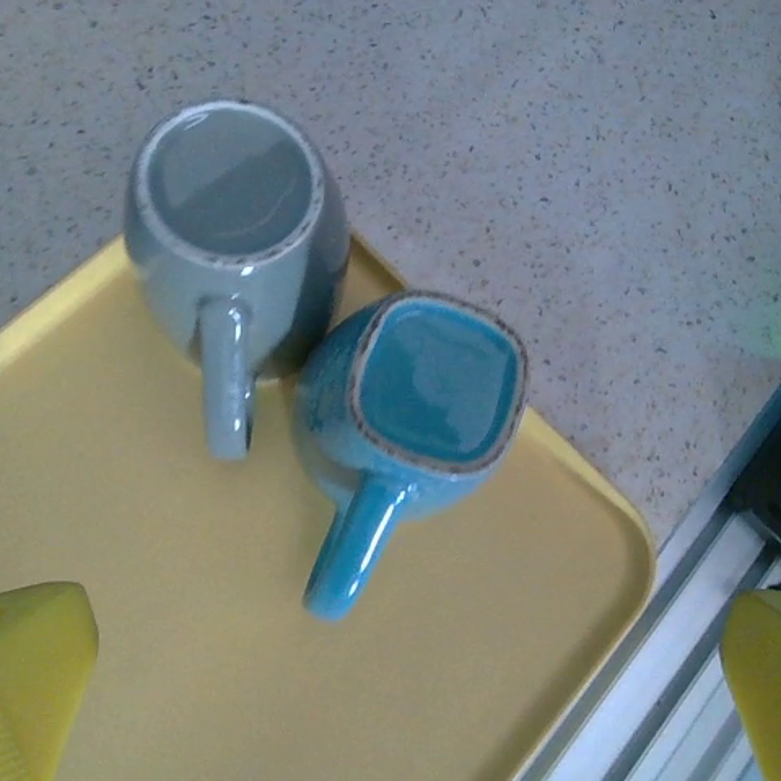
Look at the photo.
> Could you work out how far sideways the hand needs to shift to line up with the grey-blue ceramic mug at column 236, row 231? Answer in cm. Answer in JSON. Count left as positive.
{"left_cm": 4.8}
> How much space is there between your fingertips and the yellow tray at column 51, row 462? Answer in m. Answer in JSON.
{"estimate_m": 0.209}
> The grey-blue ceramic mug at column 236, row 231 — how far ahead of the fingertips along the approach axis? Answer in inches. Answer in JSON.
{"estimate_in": 4.3}
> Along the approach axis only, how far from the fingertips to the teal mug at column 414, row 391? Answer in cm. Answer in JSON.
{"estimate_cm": 8.9}
